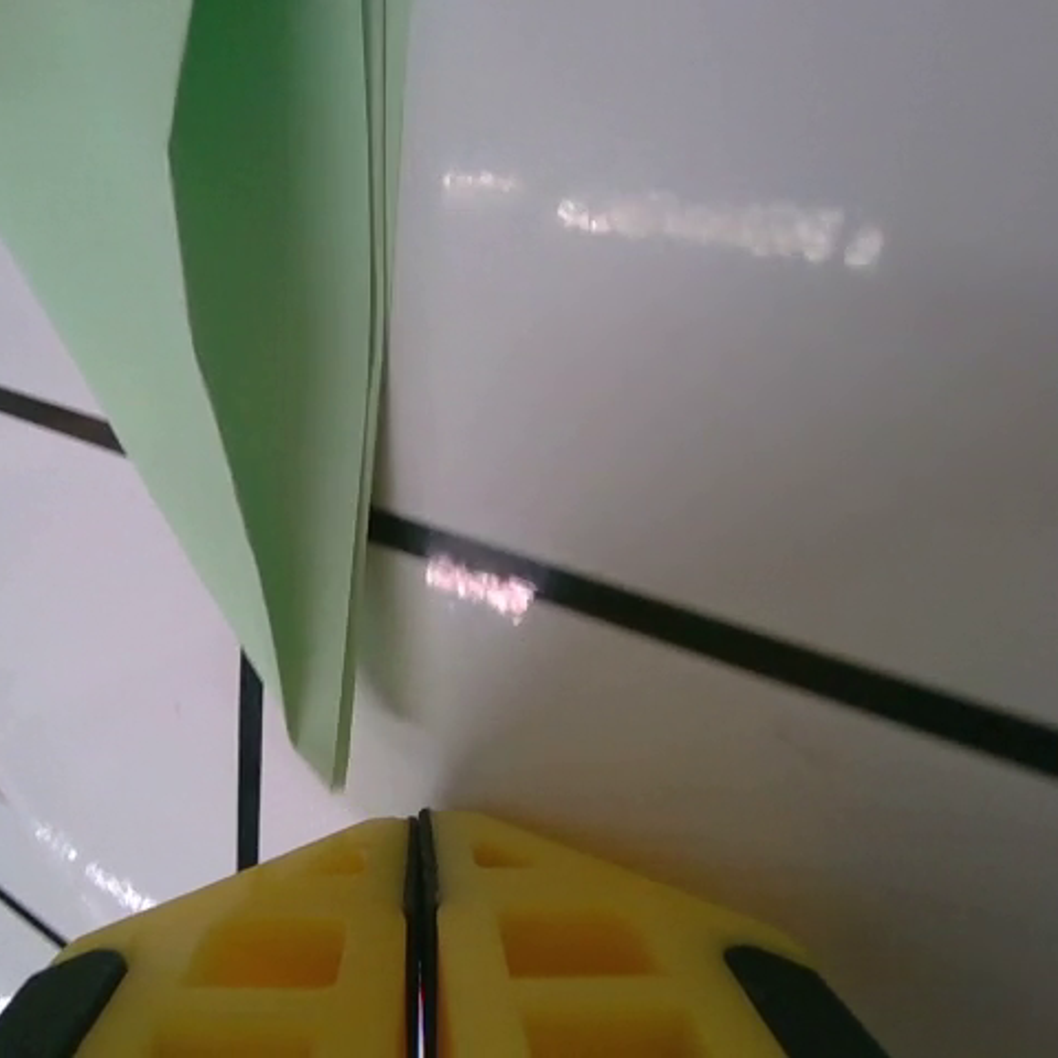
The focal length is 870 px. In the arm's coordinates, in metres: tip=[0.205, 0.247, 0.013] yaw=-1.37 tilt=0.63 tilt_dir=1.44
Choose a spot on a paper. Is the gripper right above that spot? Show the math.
Paper: pixel (206, 265)
Where the gripper would land: (445, 837)
Offset right in the picture ≈ -0.026 m
Offset up in the picture ≈ 0.061 m
Picture right, in the arm's axes = (cos(yaw), sin(yaw)) = (cos(-1.37), sin(-1.37)) = (0.199, -0.980)
Picture up, in the arm's axes = (-sin(yaw), cos(yaw)) = (0.980, 0.199)
Move = offset right × picture right + offset up × picture up = -0.026 × (0.199, -0.980) + 0.061 × (0.980, 0.199) = (0.055, 0.038) m
Goal = tip + move = (0.205, 0.247) + (0.055, 0.038) = (0.260, 0.285) m
Distance to move = √(0.055² + 0.038²) = 0.067 m
Lined up (within 0.02 m)? 0.067 ≥ 0.02, so no
